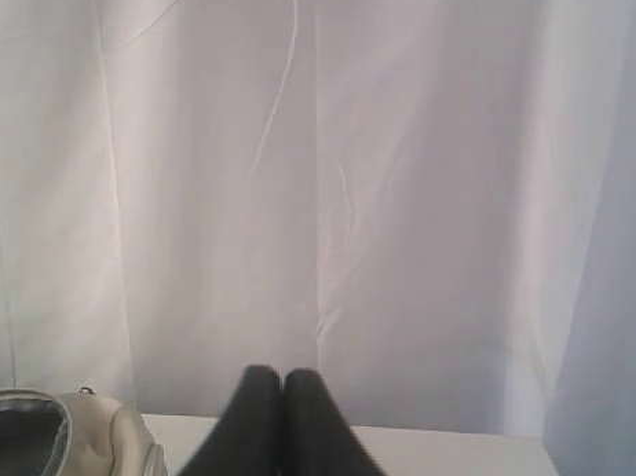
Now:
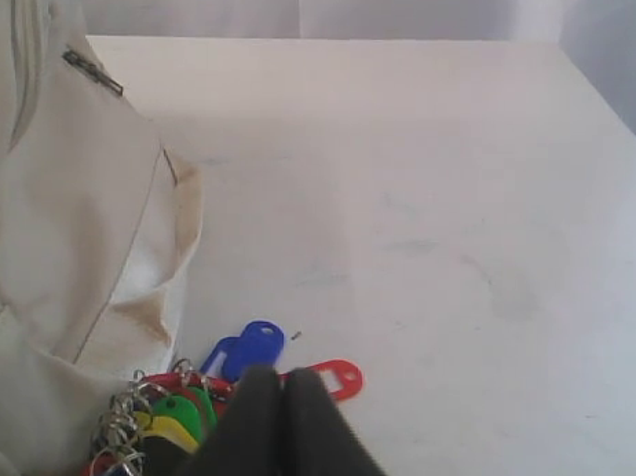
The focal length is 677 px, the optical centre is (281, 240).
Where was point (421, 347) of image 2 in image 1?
out of view
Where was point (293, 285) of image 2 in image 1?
out of view
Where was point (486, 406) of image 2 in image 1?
out of view
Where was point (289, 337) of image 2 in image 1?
out of view
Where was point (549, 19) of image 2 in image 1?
[534, 414]
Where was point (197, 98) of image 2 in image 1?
out of view
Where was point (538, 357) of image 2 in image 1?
out of view
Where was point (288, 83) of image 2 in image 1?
out of view
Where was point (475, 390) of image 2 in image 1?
out of view
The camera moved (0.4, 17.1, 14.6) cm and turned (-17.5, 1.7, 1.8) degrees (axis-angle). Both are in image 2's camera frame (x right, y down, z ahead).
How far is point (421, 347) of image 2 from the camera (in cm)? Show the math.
Match in image 1: out of view, so can't triangulate
Depth by eye ≈ 34.8 cm
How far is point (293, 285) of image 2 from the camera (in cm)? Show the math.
Match in image 1: out of view, so can't triangulate
Depth by eye ≈ 38.7 cm
